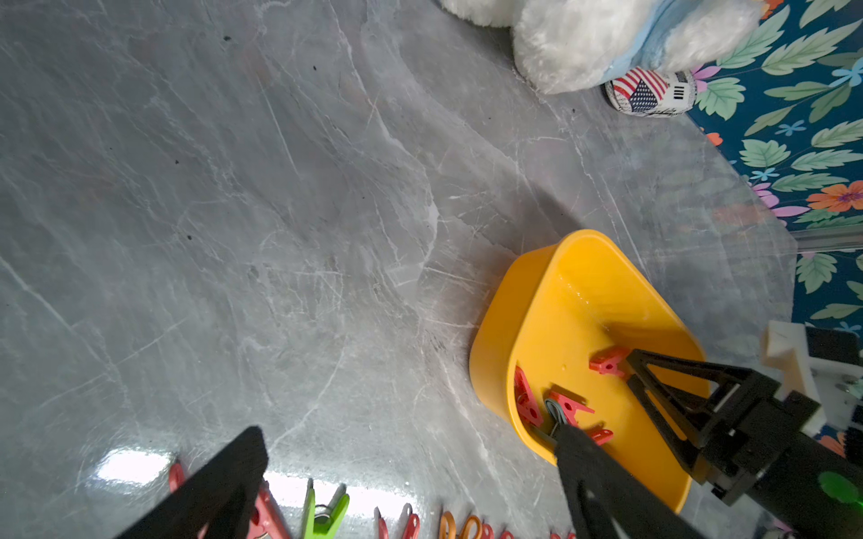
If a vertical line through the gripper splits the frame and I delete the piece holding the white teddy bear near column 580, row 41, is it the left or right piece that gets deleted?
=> right
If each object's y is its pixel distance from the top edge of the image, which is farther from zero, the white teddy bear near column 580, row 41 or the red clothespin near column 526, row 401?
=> the red clothespin
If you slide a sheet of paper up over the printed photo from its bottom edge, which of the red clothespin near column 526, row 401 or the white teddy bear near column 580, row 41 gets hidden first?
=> the red clothespin
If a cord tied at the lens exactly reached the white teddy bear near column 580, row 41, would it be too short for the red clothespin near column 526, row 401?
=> yes
